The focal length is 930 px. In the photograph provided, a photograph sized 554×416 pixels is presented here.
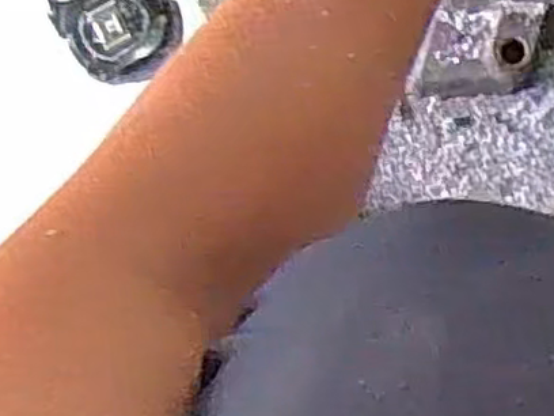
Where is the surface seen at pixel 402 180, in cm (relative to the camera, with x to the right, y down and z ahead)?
(8.2, -1.8, 59.7)

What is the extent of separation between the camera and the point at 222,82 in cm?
27.7

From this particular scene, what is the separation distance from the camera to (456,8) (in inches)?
21.47

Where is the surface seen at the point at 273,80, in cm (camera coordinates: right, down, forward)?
(-0.1, -3.9, 28.7)

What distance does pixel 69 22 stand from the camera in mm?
584

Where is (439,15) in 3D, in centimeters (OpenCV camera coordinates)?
(9.8, -11.6, 55.0)

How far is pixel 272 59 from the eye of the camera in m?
0.291

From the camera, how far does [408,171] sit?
23.45 inches

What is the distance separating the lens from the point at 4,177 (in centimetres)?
64.6

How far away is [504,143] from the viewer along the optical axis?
586 millimetres

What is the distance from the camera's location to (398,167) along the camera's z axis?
1.960 feet

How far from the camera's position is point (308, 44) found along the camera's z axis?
301 millimetres
